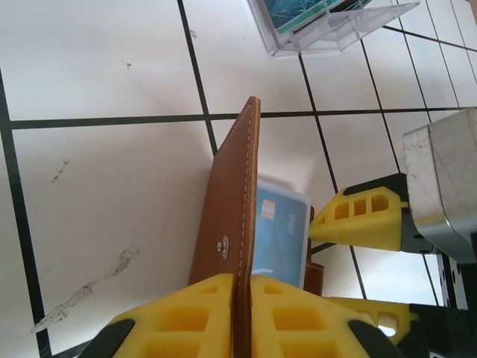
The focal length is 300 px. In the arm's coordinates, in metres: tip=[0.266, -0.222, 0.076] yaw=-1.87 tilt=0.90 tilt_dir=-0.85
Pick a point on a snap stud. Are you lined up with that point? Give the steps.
Snap stud: pixel (222, 246)
Where the gripper would land, going straight down: (166, 278)
Error right in the picture ≈ 0.000 m
Error up in the picture ≈ 0.014 m
Picture right, in the arm's axes = (cos(yaw), sin(yaw)) = (cos(-1.87), sin(-1.87)) = (-0.295, -0.956)
Picture up, in the arm's axes = (-sin(yaw), cos(yaw)) = (0.956, -0.295)
Move = error right × picture right + error up × picture up = 0.000 × (-0.295, -0.956) + 0.014 × (0.956, -0.295) = (0.013, -0.004) m
New position = tip + move = (0.266, -0.222) + (0.013, -0.004) = (0.279, -0.226) m
Length of the move = √(0.013² + (-0.004)²) = 0.014 m
Lined up (within 0.02 m)? 0.014 < 0.02, so yes
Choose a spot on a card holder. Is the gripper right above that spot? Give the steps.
Card holder: pixel (229, 216)
Where the gripper would land, going straight down: (166, 278)
Error right in the picture ≈ 0.001 m
Error up in the picture ≈ 0.024 m
Picture right, in the arm's axes = (cos(yaw), sin(yaw)) = (cos(-1.87), sin(-1.87)) = (-0.295, -0.956)
Picture up, in the arm's axes = (-sin(yaw), cos(yaw)) = (0.956, -0.295)
Move = error right × picture right + error up × picture up = 0.001 × (-0.295, -0.956) + 0.024 × (0.956, -0.295) = (0.023, -0.008) m
New position = tip + move = (0.266, -0.222) + (0.023, -0.008) = (0.289, -0.230) m
Length of the move = √(0.023² + (-0.008)²) = 0.024 m
Lined up (within 0.02 m)? 0.024 ≥ 0.02, so no
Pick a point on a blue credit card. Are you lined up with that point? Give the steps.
Blue credit card: pixel (277, 233)
Where the gripper would land, going straight down: (166, 278)
Error right in the picture ≈ 0.058 m
Error up in the picture ≈ 0.024 m
Picture right, in the arm's axes = (cos(yaw), sin(yaw)) = (cos(-1.87), sin(-1.87)) = (-0.295, -0.956)
Picture up, in the arm's axes = (-sin(yaw), cos(yaw)) = (0.956, -0.295)
Move = error right × picture right + error up × picture up = 0.058 × (-0.295, -0.956) + 0.024 × (0.956, -0.295) = (0.006, -0.063) m
New position = tip + move = (0.266, -0.222) + (0.006, -0.063) = (0.272, -0.285) m
Length of the move = √(0.006² + (-0.063)²) = 0.063 m
Lined up (within 0.02 m)? 0.063 ≥ 0.02, so no
